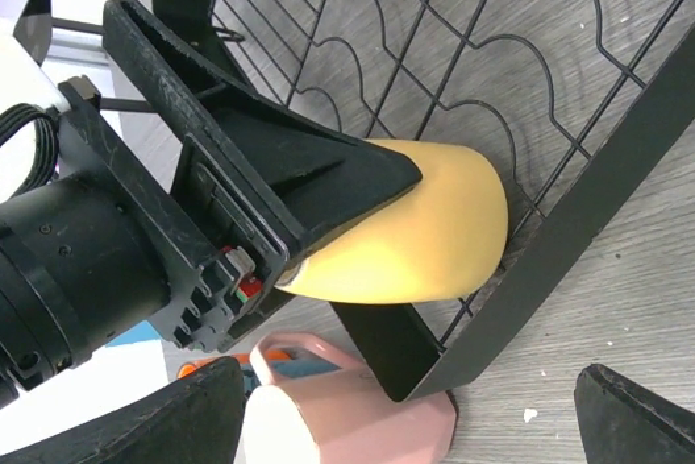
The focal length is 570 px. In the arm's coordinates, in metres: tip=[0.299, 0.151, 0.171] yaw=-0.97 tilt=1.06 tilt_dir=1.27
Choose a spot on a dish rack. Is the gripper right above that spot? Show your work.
Dish rack: pixel (564, 75)
Where the gripper would land: (672, 318)
Gap right in the image ≈ -0.057 m
Gap up in the image ≈ 0.115 m
Image right, in the arm's axes = (cos(yaw), sin(yaw)) = (cos(-0.97), sin(-0.97)) = (0.565, -0.825)
Image up, in the arm's axes = (-sin(yaw), cos(yaw)) = (0.825, 0.565)
Move = gap right * image right + gap up * image up = -0.057 * (0.565, -0.825) + 0.115 * (0.825, 0.565) = (0.063, 0.112) m
Target = tip + move = (0.299, 0.151) + (0.063, 0.112) = (0.362, 0.263) m
Distance to move = sqrt(0.063^2 + 0.112^2) = 0.129 m
Lined up (within 0.02 m)? 0.129 >= 0.02, so no
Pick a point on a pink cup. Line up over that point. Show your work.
Pink cup: pixel (342, 444)
Where the gripper would land: (672, 318)
Gap right in the image ≈ -0.124 m
Gap up in the image ≈ -0.069 m
Image right, in the arm's axes = (cos(yaw), sin(yaw)) = (cos(-0.97), sin(-0.97)) = (0.565, -0.825)
Image up, in the arm's axes = (-sin(yaw), cos(yaw)) = (0.825, 0.565)
Move = gap right * image right + gap up * image up = -0.124 * (0.565, -0.825) + (-0.069) * (0.825, 0.565) = (-0.127, 0.063) m
Target = tip + move = (0.299, 0.151) + (-0.127, 0.063) = (0.172, 0.214) m
Distance to move = sqrt((-0.127)^2 + 0.063^2) = 0.142 m
Already lined up (within 0.02 m)? 0.142 >= 0.02, so no
